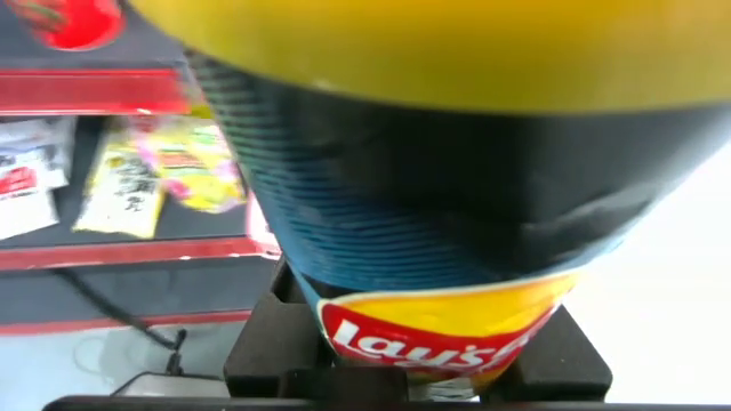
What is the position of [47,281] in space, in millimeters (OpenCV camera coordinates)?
(-876, 209, 1035)

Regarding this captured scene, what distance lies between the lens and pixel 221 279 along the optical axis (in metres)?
1.055

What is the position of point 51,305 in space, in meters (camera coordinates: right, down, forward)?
(-0.850, 0.272, 1.020)

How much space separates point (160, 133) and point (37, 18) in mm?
299

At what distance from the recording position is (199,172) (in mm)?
628

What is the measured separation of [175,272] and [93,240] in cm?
39.4

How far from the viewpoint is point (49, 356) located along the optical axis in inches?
41.60

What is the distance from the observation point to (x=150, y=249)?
70.2cm

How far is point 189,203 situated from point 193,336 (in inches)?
22.59

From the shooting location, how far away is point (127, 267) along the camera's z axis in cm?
105.1

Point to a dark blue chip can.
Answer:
[458,217]

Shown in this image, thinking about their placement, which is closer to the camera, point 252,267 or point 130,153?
point 130,153

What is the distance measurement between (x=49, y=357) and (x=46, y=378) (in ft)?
0.174

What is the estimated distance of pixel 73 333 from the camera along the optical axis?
1.077 meters

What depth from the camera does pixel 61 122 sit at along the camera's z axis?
0.743 meters

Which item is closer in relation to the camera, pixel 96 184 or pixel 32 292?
pixel 96 184

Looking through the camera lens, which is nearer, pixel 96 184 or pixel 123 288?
pixel 96 184

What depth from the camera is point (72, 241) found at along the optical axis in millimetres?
680
